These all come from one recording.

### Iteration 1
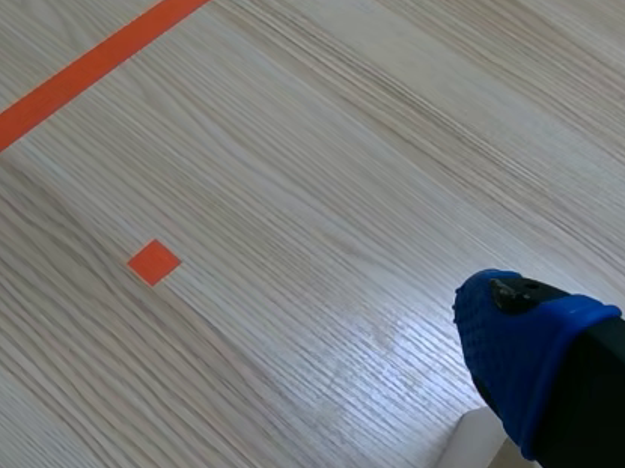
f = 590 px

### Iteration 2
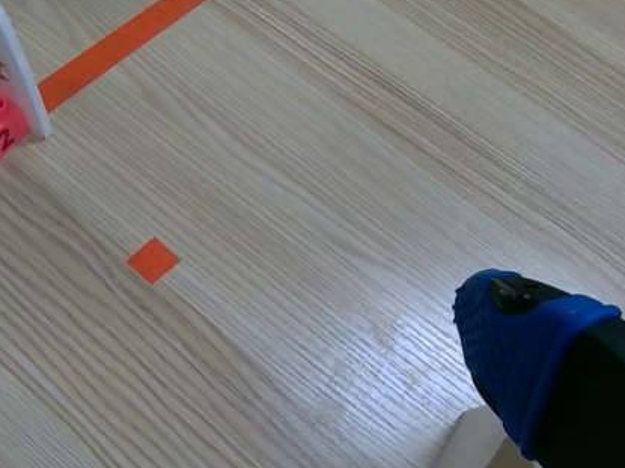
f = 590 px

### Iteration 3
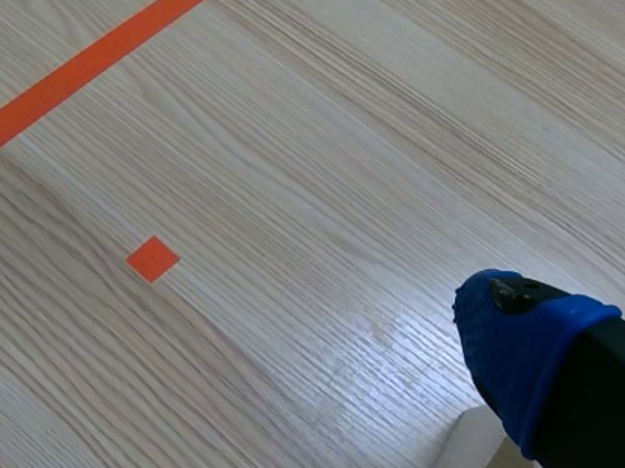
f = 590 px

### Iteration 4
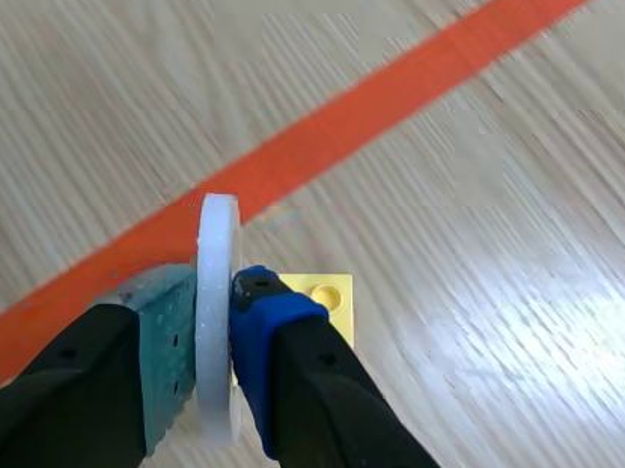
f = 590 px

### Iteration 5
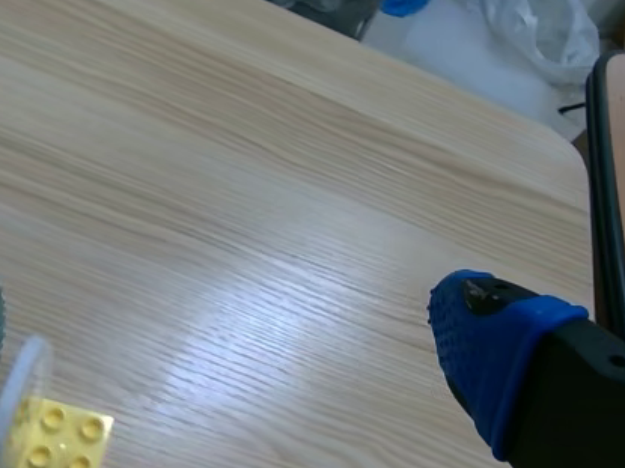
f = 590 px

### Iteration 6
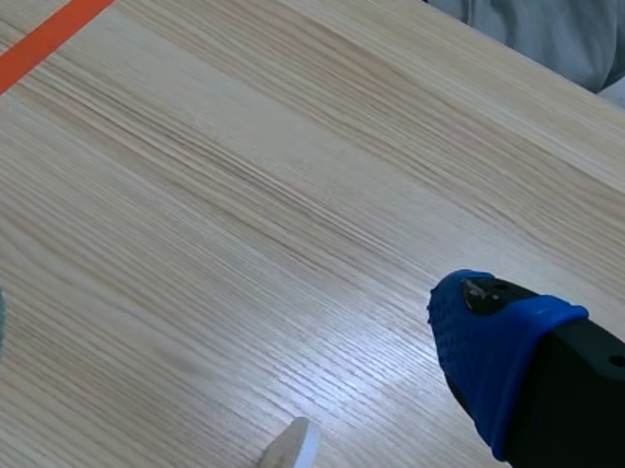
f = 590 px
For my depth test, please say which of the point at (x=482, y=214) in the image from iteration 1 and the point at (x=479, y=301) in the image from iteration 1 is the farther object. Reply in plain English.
Between the point at (x=482, y=214) in the image from iteration 1 and the point at (x=479, y=301) in the image from iteration 1, the greater distance from the camera belongs to the point at (x=482, y=214) in the image from iteration 1.
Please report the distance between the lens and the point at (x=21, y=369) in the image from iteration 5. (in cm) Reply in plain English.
The point at (x=21, y=369) in the image from iteration 5 has a depth from the camera of 18.2 cm.
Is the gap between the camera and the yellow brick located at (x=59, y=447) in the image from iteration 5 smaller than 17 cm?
no
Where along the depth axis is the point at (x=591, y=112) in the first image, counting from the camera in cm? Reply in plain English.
The camera depth at the point at (x=591, y=112) in the first image is 40.1 cm.
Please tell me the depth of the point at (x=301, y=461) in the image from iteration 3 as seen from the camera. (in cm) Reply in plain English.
The range from the camera to the point at (x=301, y=461) in the image from iteration 3 is 26.5 cm.
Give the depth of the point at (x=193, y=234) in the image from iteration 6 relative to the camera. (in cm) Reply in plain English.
The camera is separated from the point at (x=193, y=234) in the image from iteration 6 by 30.9 cm.
